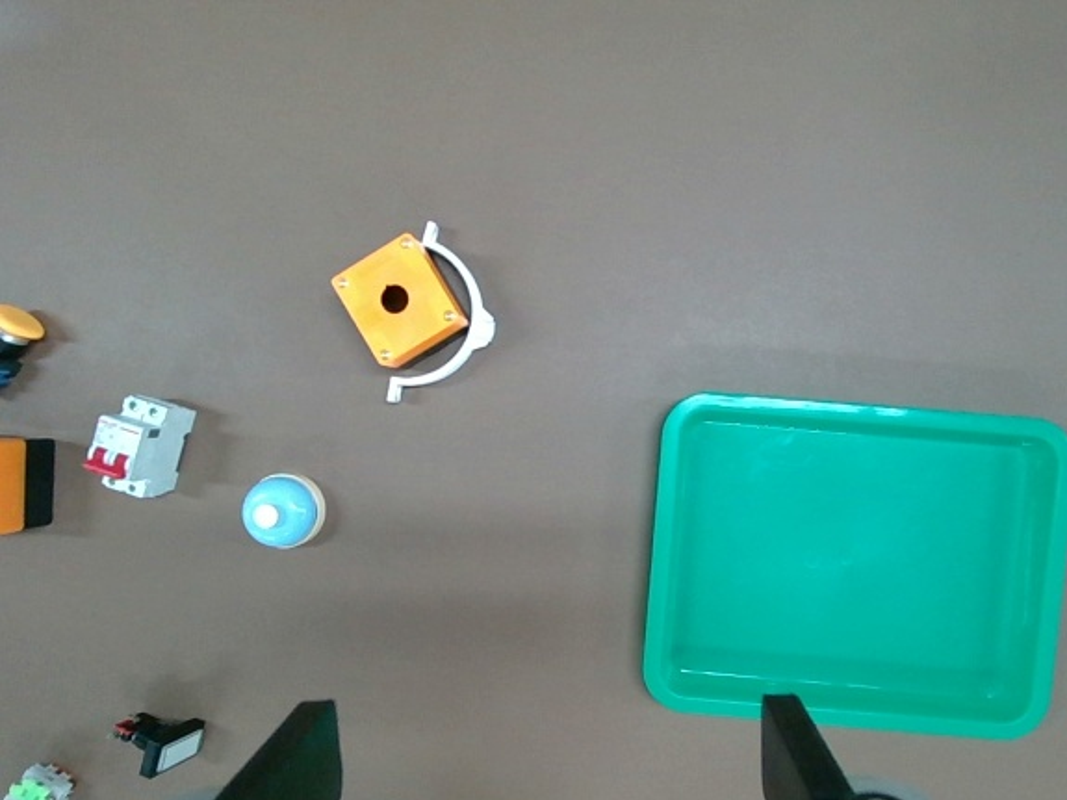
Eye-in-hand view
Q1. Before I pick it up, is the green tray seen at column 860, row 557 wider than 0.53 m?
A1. Nope

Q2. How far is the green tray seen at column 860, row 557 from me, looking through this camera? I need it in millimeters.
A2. 601

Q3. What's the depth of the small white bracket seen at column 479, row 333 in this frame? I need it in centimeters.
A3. 59.1

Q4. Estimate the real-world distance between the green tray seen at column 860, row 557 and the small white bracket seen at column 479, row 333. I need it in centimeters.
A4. 36.8

